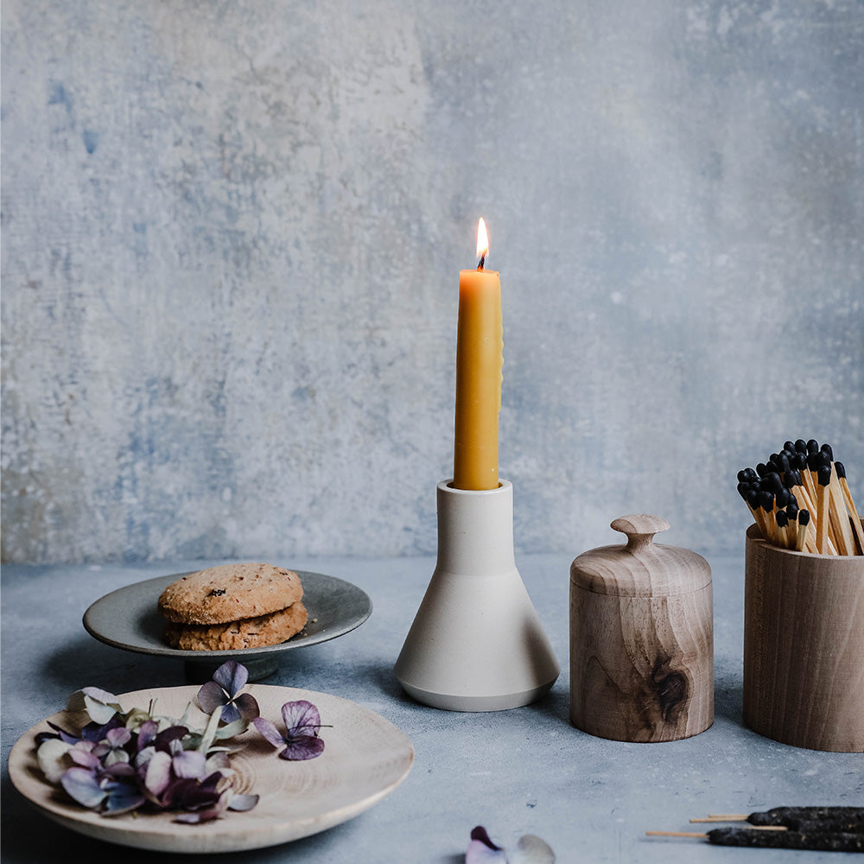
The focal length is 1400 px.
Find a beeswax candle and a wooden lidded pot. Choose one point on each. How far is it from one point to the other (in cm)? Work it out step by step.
Beeswax candle: pixel (479, 375), depth ≈ 70.8 cm
Wooden lidded pot: pixel (641, 638), depth ≈ 66.4 cm
Gap in the image plane ≈ 14.7 cm
Depth gap = 70.8 - 66.4 = 4.4 cm
Distance = sqrt(gap in the image plane^2 + depth gap^2) = sqrt(14.7^2 + 4.4^2) = 15.3 cm
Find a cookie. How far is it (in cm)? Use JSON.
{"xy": [239, 632], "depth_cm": 71.6}
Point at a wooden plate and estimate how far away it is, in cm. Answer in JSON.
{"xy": [257, 767], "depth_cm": 62.0}
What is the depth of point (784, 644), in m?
0.661
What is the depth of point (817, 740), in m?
0.665
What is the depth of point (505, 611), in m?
0.716
